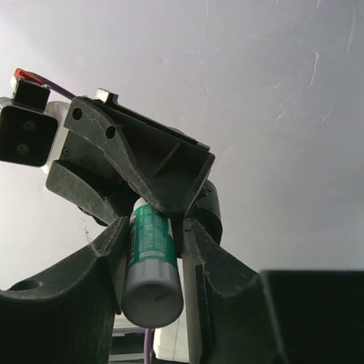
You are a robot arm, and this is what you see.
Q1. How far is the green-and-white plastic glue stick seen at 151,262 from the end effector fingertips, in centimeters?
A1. 3.0 cm.

